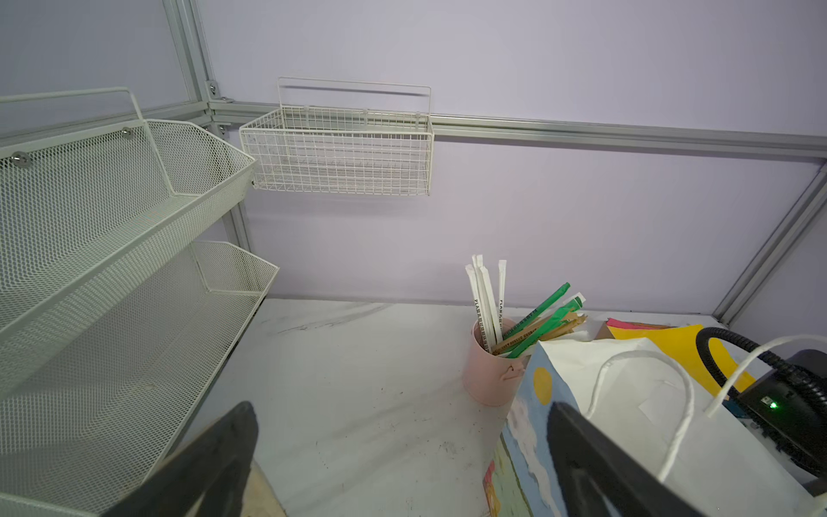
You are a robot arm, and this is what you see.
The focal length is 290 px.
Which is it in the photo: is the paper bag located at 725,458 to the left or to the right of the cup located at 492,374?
Right
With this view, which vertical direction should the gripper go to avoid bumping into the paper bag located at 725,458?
Up
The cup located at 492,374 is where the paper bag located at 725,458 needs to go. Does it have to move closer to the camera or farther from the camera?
Farther
